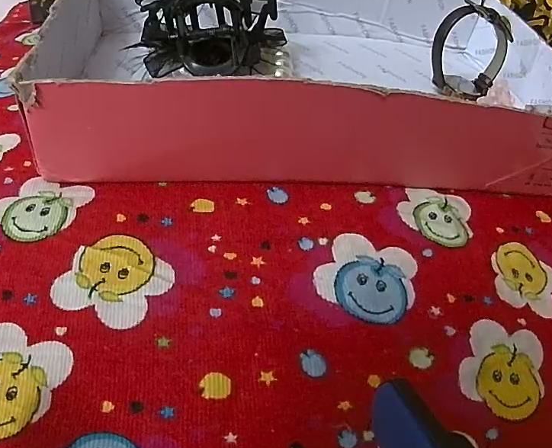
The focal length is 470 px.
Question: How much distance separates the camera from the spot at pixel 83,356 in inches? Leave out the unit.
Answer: 5

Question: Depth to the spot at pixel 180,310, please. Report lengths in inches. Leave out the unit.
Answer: 6

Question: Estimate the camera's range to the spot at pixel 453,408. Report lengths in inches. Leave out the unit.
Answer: 5

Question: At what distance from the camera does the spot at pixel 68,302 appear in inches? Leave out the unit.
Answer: 5

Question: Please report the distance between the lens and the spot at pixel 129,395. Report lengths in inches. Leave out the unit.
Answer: 5

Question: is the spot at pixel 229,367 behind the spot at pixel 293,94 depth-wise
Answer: Nope

